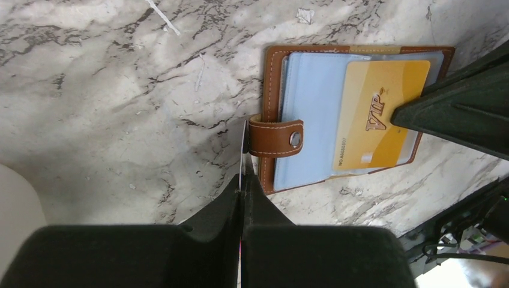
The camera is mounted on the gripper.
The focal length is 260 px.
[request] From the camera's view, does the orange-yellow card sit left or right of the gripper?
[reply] Right
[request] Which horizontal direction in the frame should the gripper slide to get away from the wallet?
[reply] Left
